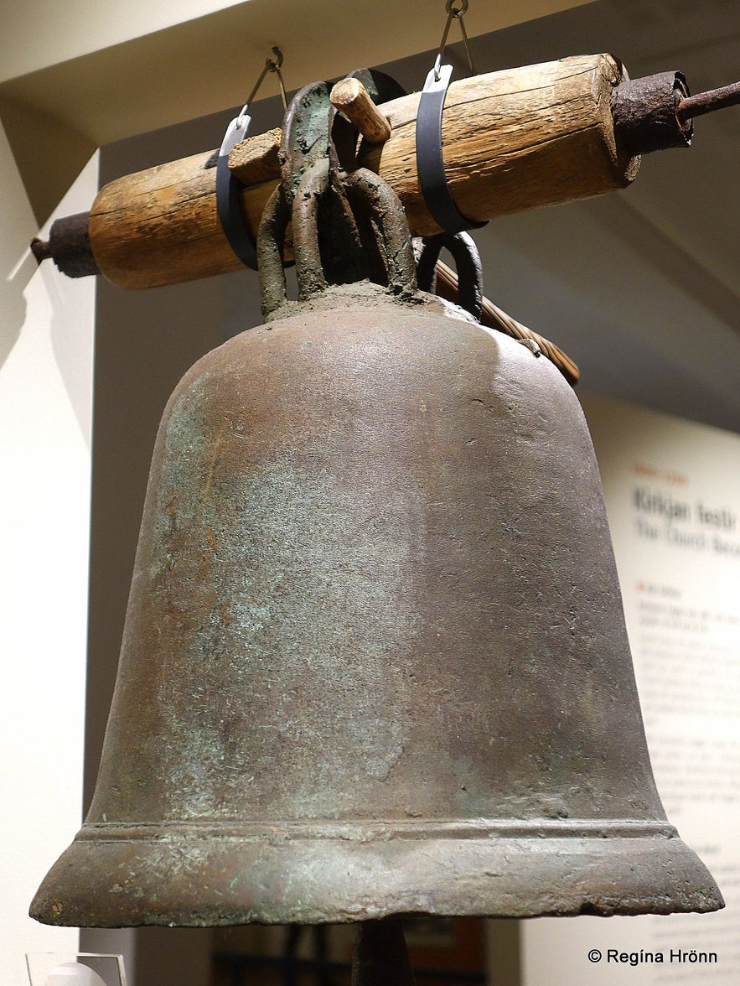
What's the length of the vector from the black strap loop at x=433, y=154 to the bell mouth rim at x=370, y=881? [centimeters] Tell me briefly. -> Around 44.1cm, point to point.
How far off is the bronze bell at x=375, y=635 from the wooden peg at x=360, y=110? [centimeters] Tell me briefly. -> Roughly 33.2cm.
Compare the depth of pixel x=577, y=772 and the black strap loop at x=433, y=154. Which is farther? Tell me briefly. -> The black strap loop at x=433, y=154 is farther.
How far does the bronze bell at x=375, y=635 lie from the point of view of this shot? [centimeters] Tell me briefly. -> That's 89.5cm.
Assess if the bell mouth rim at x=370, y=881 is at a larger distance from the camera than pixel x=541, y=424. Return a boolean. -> False
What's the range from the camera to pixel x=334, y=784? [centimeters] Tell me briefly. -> The depth is 87.2cm.
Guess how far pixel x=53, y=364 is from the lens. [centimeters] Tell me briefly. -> 141.3cm.
